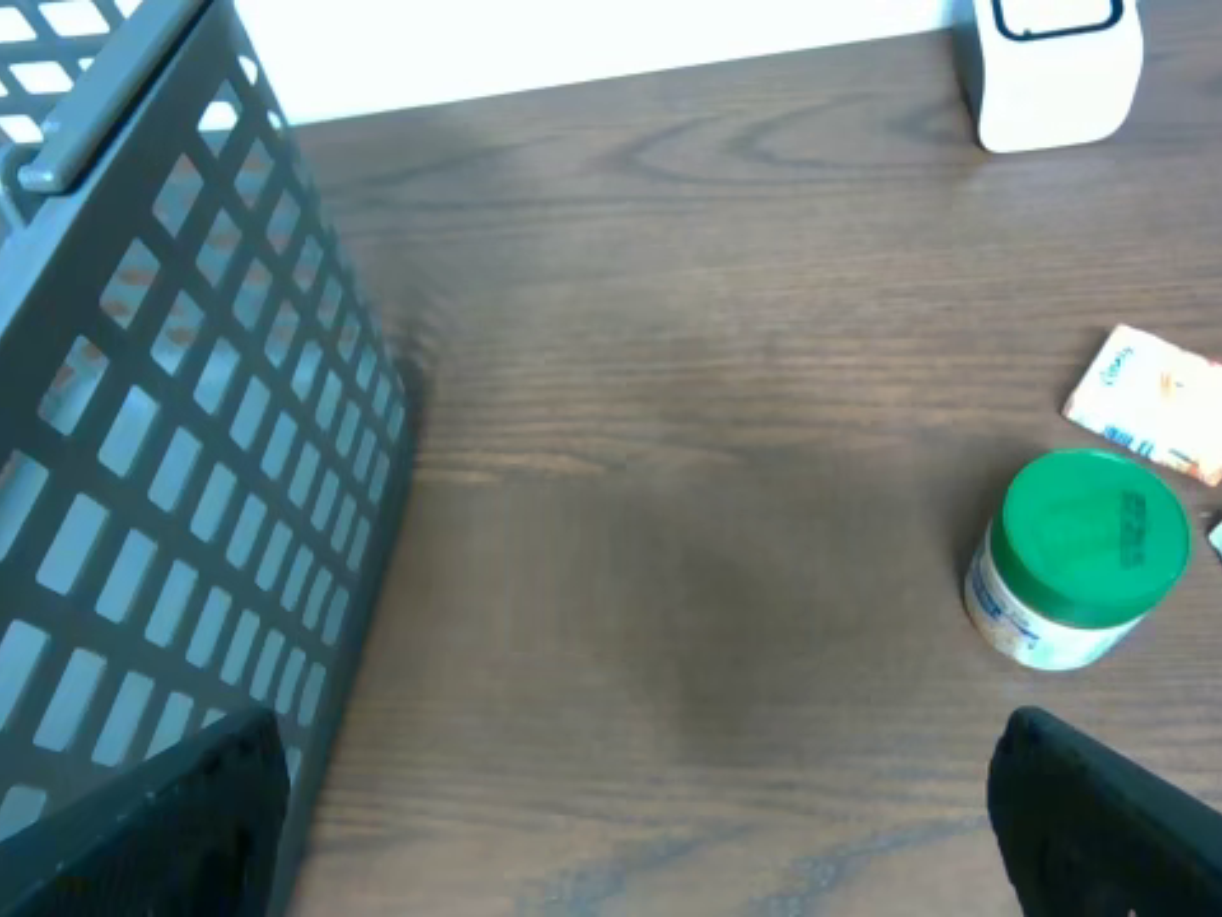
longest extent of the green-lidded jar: 9.6 centimetres
